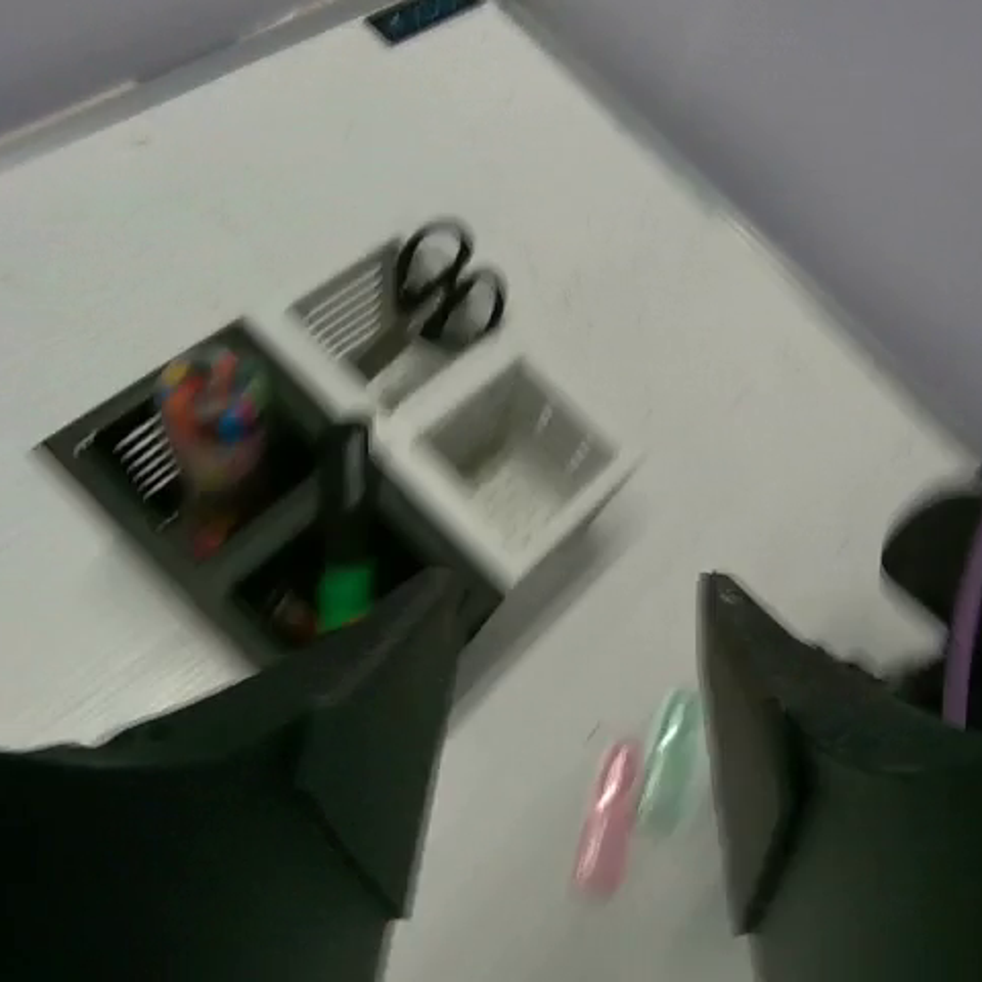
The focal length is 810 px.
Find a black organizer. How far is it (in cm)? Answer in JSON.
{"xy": [113, 449], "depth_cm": 36.2}
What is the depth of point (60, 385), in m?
0.475
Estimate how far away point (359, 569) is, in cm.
37.4
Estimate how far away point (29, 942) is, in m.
0.045
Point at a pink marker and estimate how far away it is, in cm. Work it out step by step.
Location: (608, 827)
Edges: (595, 894), (625, 741)
Apparent span = √((625 - 595)² + (894 - 741)²) = 156 px
Real span ≈ 8.8 cm
Depth = focal length × real span / apparent span = 810 × 8.8 / 156 = 45.7 cm
